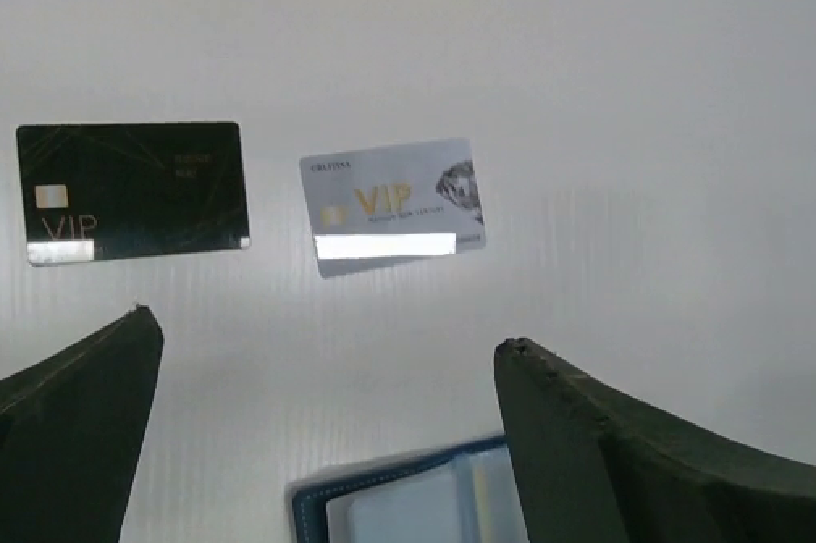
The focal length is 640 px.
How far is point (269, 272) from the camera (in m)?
0.269
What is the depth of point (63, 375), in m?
0.111
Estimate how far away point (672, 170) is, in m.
0.348
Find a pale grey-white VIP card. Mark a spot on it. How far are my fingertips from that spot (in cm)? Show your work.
Where the fingertips would meet: at (322, 354), depth ≈ 14.9 cm
Pale grey-white VIP card: at (390, 206), depth ≈ 28.9 cm
Ahead = object depth - fingertip depth = 28.9 - 14.9 = 14.0 cm
Right of the fingertips ≈ 2.5 cm
Down from the fingertips ≈ -5.0 cm
Straight-line distance = √(ahead² + right² + down²) = √(14.0² + 2.5² + (-5.0)²) = 15.1 cm
